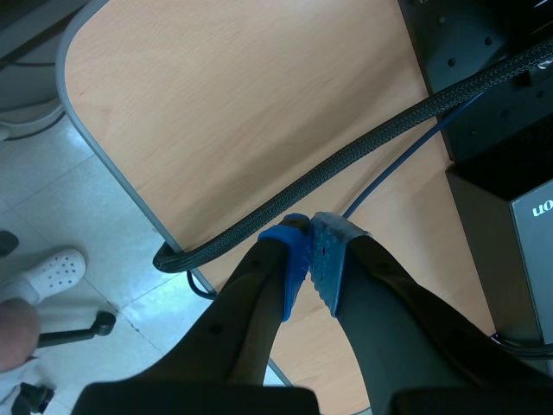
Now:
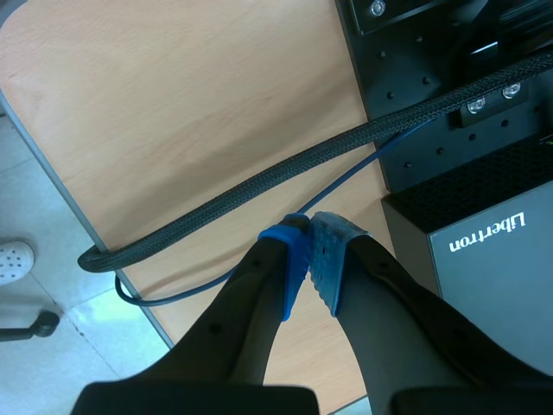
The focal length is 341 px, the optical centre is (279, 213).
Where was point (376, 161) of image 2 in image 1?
[438, 133]
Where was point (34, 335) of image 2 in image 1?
[95, 335]
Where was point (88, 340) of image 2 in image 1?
[144, 335]
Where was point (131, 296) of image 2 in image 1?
[207, 291]
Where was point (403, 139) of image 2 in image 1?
[467, 106]
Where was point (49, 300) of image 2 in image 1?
[104, 301]
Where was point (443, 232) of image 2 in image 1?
[526, 197]
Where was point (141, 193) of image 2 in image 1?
[209, 192]
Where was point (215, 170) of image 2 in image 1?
[279, 161]
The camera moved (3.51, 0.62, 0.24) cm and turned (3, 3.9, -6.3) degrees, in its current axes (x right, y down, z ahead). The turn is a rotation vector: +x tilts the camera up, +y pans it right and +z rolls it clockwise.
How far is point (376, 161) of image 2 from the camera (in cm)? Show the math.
In image 1: (438, 133)
Lens distortion: small
Corrected for the turn = (438, 133) rotated by (-3, -3.9, 6.3) degrees = (416, 170)
Parallax in x = 416 - 376 = 40 px
Pixels from centre = 416 - 279 = 137 px
Depth = (focal length * move right - pixels from centre * move ahead) / parallax = (341 * 3.51 - 137 * 0.24) / 40 = (1196.91 - 32.88) / 40 = 1164.03 / 40 = 29.1 cm
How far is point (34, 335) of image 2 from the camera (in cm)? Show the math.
In image 1: (95, 335)
Lens distortion: small
Corrected for the turn = (95, 335) rotated by (-3, -3.9, 6.3) degrees = (46, 337)
Parallax in x = 46 - 34 = 12 px
Pixels from centre = 46 - 279 = -233 px
Depth = (focal length * move right - pixels from centre * move ahead) / parallax = (341 * 3.51 - (-233) * 0.24) / 12 = (1196.91 - (-55.92)) / 12 = 1252.83 / 12 = 104.4 cm
